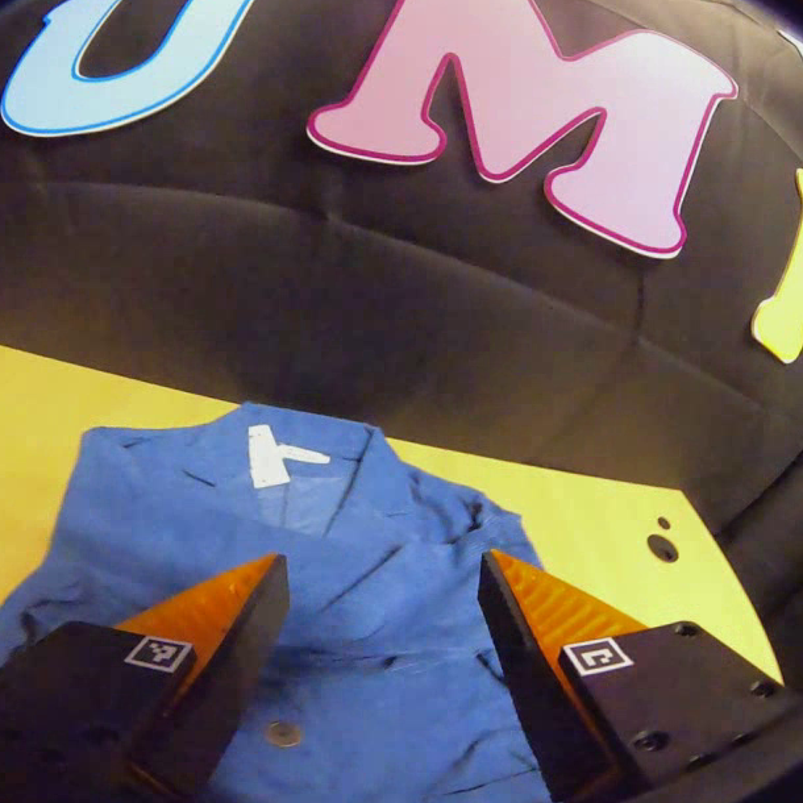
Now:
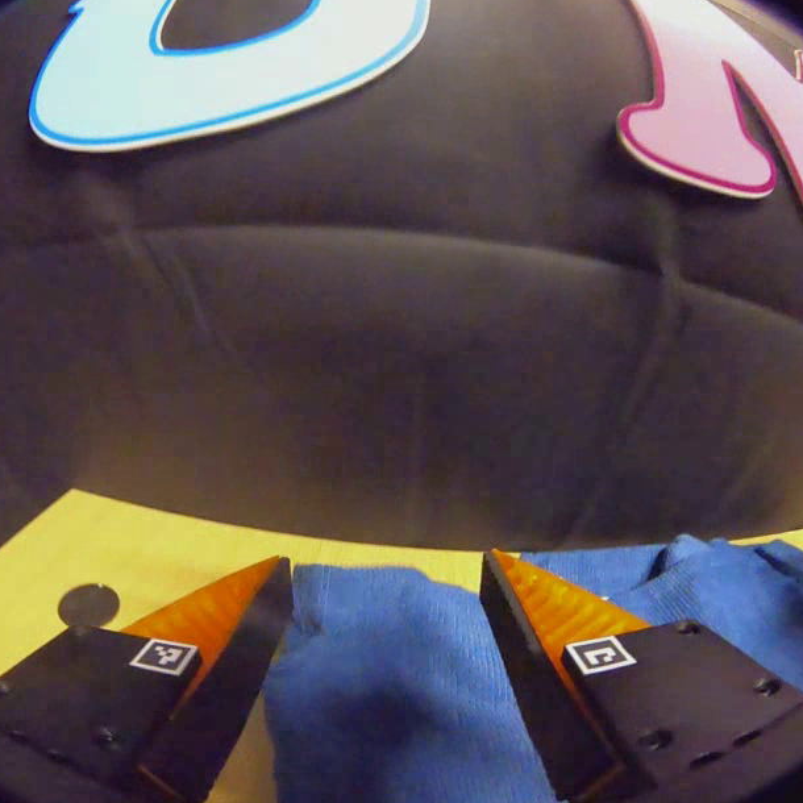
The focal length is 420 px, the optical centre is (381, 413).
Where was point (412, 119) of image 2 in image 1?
[187, 126]
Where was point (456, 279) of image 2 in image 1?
[195, 219]
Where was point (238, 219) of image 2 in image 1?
[97, 181]
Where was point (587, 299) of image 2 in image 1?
[271, 232]
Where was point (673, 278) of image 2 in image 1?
[335, 221]
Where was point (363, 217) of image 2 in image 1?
[154, 183]
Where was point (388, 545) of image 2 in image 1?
[165, 387]
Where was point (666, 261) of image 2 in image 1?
[330, 209]
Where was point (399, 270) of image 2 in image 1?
[167, 213]
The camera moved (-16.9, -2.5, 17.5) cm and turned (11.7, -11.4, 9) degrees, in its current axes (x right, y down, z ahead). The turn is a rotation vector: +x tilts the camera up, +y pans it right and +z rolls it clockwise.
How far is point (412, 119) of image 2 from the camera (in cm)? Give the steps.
Match in image 1: (187, 126)
Lens distortion: too large to triangulate
Depth by eye ≈ 17.3 cm
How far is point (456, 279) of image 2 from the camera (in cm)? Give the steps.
Match in image 1: (195, 219)
Lens distortion: too large to triangulate
Depth by eye ≈ 21.9 cm
